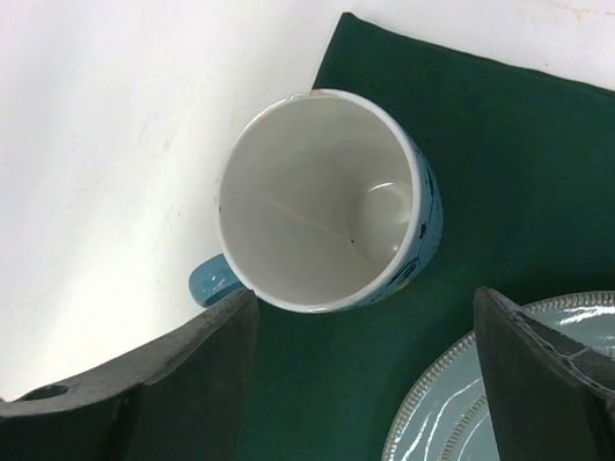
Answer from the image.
Is it the spot at pixel column 431, row 136 or the spot at pixel column 209, row 117 that's closer to the camera?

The nearer one is the spot at pixel column 431, row 136.

Is it the spot at pixel column 202, row 239 or the mug located at column 326, row 199 that's closer to the camera?

The nearer one is the mug located at column 326, row 199.

Is it the spot at pixel column 445, row 213 or the spot at pixel column 547, row 421 that's closer to the camera?

The nearer one is the spot at pixel column 547, row 421.

how far the mug located at column 326, row 199 from the spot at pixel column 202, row 239
Answer in cm.

It's about 11.1cm.

is the spot at pixel column 395, row 418 further away than 50cm from cam

no

Guess how far the spot at pixel column 608, row 39 is from the lens. Answer in cm.

Approximately 23.8cm.

